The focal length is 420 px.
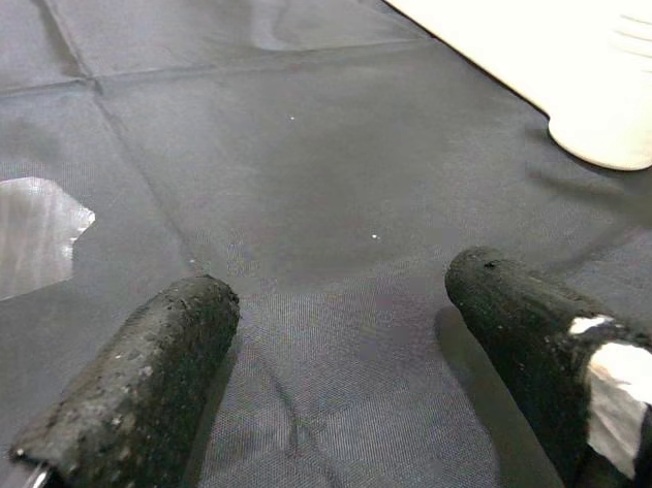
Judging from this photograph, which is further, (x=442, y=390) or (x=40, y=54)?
(x=40, y=54)

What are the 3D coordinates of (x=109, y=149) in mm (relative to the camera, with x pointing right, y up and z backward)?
(-84, 37, -163)

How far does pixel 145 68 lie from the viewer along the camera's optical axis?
20.9 cm

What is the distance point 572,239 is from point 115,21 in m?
0.26

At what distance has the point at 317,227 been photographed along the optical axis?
0.478 ft

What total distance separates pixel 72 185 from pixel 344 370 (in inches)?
4.48

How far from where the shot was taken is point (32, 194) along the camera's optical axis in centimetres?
14.2

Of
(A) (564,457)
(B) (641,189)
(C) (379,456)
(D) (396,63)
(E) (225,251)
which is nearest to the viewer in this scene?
(A) (564,457)

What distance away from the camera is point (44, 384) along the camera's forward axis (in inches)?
3.94

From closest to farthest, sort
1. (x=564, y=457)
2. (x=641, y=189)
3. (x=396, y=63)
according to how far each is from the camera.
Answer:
(x=564, y=457), (x=641, y=189), (x=396, y=63)

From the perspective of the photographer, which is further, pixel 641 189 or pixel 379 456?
pixel 641 189

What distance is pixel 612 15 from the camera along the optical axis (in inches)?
5.92

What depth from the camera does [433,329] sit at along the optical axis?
0.391ft

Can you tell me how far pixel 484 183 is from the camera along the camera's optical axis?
0.557 ft

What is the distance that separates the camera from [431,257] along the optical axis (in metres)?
0.14

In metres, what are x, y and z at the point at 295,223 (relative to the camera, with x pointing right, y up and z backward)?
(-0.011, 0.007, -0.146)

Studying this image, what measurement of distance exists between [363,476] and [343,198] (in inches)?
3.73

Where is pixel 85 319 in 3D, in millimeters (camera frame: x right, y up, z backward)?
(-65, -20, -113)

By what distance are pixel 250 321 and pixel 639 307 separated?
119mm

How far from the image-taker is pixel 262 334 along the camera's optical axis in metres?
0.11

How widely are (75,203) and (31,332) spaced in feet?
0.16

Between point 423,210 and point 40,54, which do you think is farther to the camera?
point 40,54

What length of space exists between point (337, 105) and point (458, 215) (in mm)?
87
